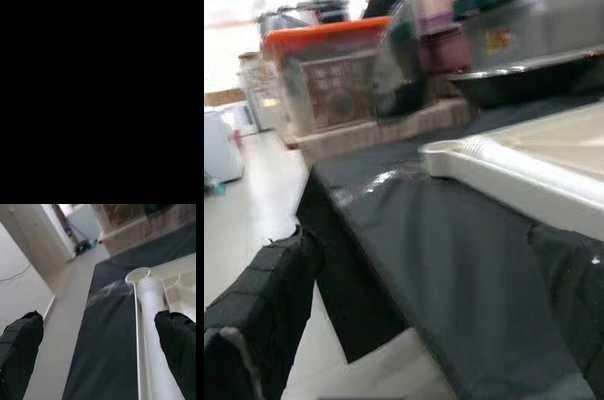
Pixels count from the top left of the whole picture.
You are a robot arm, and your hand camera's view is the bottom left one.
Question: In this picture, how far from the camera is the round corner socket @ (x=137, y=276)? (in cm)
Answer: Roughly 38.6 centimeters.

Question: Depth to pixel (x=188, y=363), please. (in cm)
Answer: Roughly 7.4 centimeters.

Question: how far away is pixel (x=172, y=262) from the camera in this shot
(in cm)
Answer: Roughly 35.5 centimeters.

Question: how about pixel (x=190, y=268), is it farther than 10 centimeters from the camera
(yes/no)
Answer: Yes.

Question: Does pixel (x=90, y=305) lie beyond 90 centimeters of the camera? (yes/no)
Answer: No.

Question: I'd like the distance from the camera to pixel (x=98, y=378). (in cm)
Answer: Roughly 27.5 centimeters.

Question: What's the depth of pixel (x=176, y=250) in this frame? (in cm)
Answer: Roughly 45.0 centimeters.

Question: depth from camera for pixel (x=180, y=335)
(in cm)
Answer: Roughly 7.9 centimeters.

